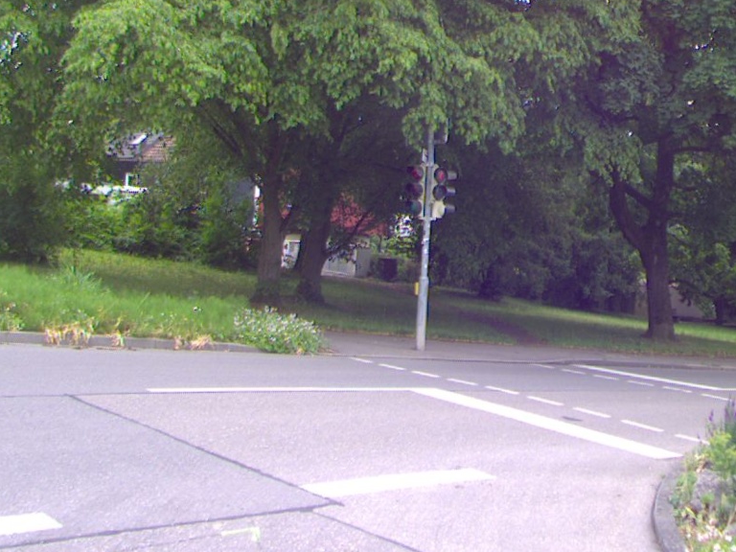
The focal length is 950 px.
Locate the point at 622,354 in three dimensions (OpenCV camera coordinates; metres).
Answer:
(5.76, 1.70, 20.83)

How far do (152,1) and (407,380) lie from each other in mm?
6272

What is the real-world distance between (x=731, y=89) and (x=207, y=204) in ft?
64.7

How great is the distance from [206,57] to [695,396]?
8.52 m

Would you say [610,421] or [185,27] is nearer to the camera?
[610,421]

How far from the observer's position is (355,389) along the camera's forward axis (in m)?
10.1

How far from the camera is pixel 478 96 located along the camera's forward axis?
15.5 m

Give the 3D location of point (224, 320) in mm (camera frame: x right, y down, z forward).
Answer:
(-1873, 571, 13241)

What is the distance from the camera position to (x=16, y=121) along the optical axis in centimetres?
1765

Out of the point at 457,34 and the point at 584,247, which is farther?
the point at 584,247

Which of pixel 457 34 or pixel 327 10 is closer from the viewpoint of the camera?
pixel 327 10

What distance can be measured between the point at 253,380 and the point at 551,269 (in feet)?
114

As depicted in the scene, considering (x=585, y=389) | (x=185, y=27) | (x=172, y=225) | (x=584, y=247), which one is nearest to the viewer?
(x=585, y=389)

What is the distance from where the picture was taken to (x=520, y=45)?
16103mm

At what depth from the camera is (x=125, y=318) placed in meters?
12.2

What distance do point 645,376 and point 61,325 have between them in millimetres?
9857

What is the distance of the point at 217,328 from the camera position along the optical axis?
12.9m

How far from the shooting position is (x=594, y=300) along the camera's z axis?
139ft

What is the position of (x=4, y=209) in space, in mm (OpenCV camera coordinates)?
(-8655, -1579, 24559)

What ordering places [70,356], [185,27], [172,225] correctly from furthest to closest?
1. [172,225]
2. [185,27]
3. [70,356]

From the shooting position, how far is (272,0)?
1457 cm

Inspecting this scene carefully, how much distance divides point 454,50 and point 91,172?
25.3 feet

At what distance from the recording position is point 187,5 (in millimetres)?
14179
